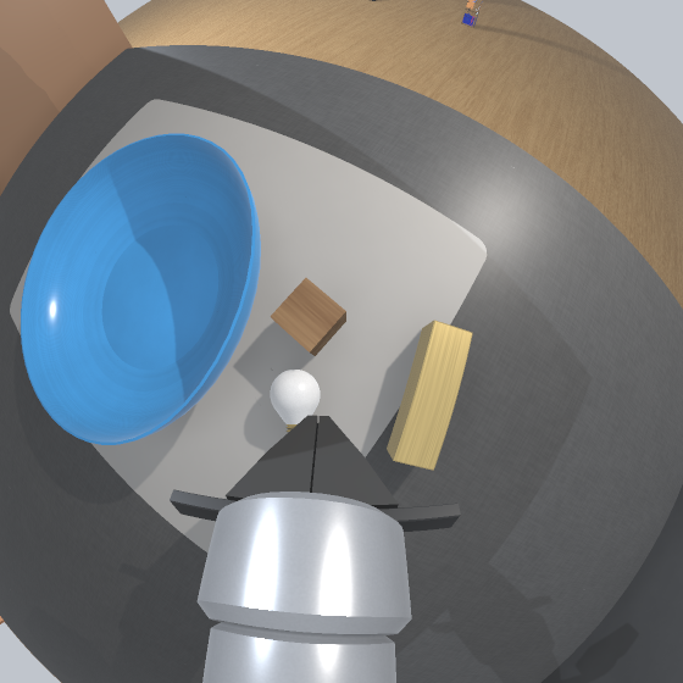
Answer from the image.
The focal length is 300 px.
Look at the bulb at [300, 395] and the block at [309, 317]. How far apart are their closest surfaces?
0.5 in
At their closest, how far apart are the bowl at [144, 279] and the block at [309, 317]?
0.5 in
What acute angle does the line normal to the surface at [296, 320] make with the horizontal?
90 deg
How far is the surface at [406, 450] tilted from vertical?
90 deg
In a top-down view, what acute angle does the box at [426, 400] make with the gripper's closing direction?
74 deg
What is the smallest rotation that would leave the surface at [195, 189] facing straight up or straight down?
43 deg
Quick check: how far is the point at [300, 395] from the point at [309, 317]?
1.8 in
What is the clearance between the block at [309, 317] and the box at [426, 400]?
2.1 in
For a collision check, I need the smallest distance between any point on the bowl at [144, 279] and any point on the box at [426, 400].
4.0 in
